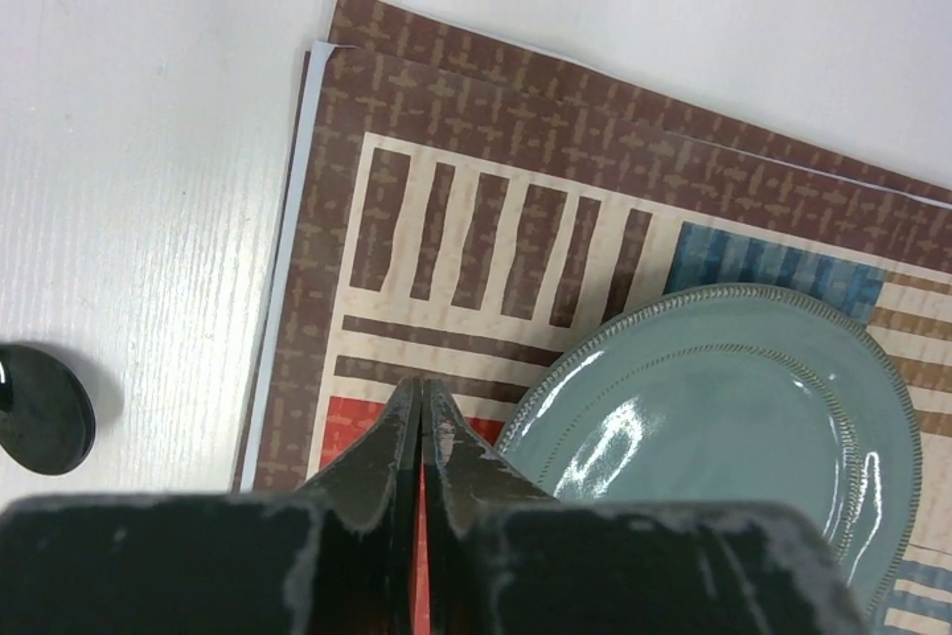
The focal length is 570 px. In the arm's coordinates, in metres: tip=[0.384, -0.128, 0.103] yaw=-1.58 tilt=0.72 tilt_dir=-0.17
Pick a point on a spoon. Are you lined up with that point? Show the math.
Spoon: pixel (36, 406)
Spot straight below the gripper: (391, 327)
Offset right in the image ≈ -0.134 m
Offset up in the image ≈ -0.024 m
Image right, in the arm's axes = (cos(yaw), sin(yaw)) = (cos(-1.58), sin(-1.58)) = (-0.009, -1.000)
Image up, in the arm's axes = (-sin(yaw), cos(yaw)) = (1.000, -0.009)
Move = offset right * image right + offset up * image up = -0.134 * (-0.009, -1.000) + (-0.024) * (1.000, -0.009) = (-0.023, 0.134) m
New position = tip + move = (0.384, -0.128) + (-0.023, 0.134) = (0.361, 0.006) m
Distance to move = sqrt((-0.023)^2 + 0.134^2) = 0.136 m
Lined up (within 0.02 m)? 0.136 >= 0.02, so no
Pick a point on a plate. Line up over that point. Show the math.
Plate: pixel (726, 397)
Spot straight below the gripper: (391, 327)
Offset right in the image ≈ 0.152 m
Offset up in the image ≈ -0.036 m
Image right, in the arm's axes = (cos(yaw), sin(yaw)) = (cos(-1.58), sin(-1.58)) = (-0.009, -1.000)
Image up, in the arm's axes = (-sin(yaw), cos(yaw)) = (1.000, -0.009)
Move = offset right * image right + offset up * image up = 0.152 * (-0.009, -1.000) + (-0.036) * (1.000, -0.009) = (-0.037, -0.152) m
New position = tip + move = (0.384, -0.128) + (-0.037, -0.152) = (0.347, -0.280) m
Distance to move = sqrt((-0.037)^2 + (-0.152)^2) = 0.156 m
Lined up before the move (within 0.02 m)? 0.156 >= 0.02, so no
